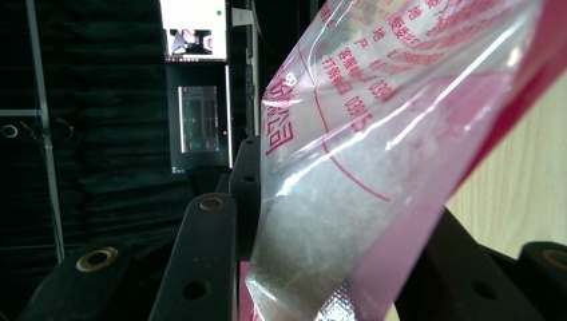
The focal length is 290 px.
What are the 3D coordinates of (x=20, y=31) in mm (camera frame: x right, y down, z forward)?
(-1756, -865, 1932)

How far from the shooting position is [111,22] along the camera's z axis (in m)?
1.97

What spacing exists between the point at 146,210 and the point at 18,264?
3.420 ft

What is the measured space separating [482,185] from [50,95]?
100.55 inches

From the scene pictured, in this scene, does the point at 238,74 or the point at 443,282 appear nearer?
the point at 443,282

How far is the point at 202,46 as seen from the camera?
170.1cm

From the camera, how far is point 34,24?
192.8 cm

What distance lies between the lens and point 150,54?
2014 millimetres

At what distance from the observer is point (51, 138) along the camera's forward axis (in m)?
2.04

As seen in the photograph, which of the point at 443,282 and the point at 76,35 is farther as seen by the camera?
the point at 76,35

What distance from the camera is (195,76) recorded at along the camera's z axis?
5.707 ft

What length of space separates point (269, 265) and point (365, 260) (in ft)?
0.09

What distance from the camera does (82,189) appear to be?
210.7 cm

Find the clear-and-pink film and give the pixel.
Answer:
(403, 166)

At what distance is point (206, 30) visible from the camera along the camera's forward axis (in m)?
1.68

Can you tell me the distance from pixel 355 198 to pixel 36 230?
2813mm

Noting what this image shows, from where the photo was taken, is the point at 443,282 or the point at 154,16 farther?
the point at 154,16

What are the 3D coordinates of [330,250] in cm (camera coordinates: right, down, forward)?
(1.2, 2.2, 7.1)
